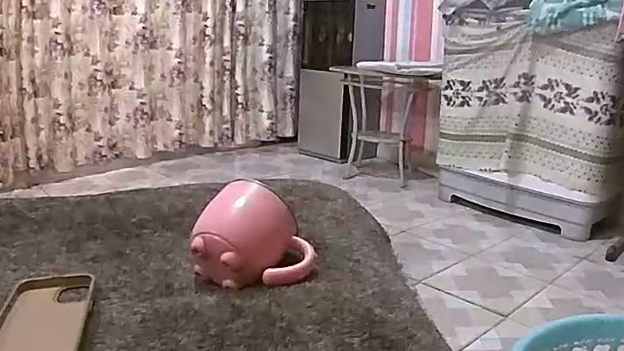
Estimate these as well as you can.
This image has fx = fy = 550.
Q: With the phone case at pixel (x=37, y=331) as the goal, is the required motion of the mug to the left or to the right in the image?
A: left
Q: Is the mug too wide to grasp if the fingers open to 4 cm?
A: yes
Q: The mug remains still. In the picture, must the phone case at pixel (x=37, y=331) travel down or up to get to it?
A: up
